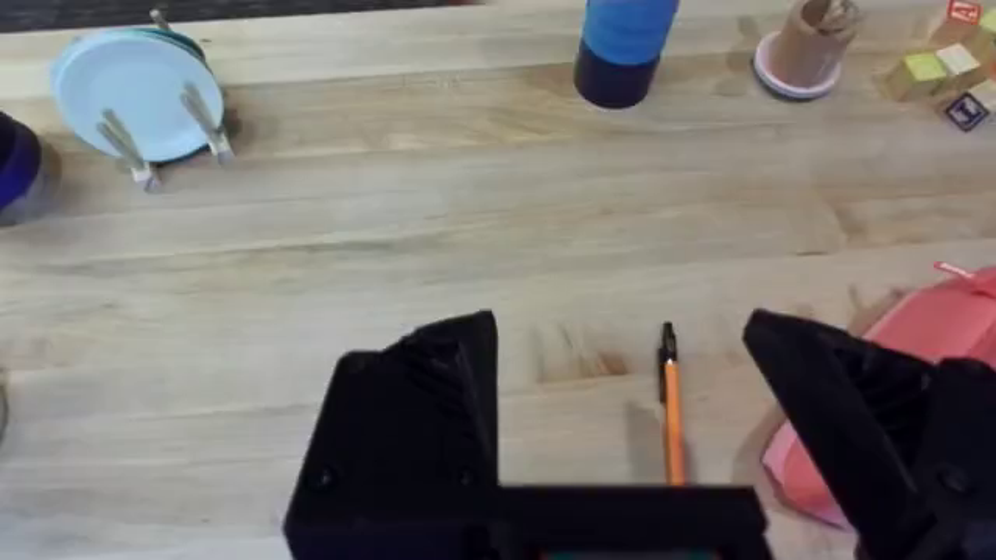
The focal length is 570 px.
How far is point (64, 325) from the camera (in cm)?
45.5
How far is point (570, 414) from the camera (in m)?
0.432
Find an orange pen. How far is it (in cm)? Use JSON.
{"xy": [669, 341], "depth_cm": 44.4}
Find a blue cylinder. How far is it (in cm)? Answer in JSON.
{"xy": [627, 24], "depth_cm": 45.9}
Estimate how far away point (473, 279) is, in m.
0.474
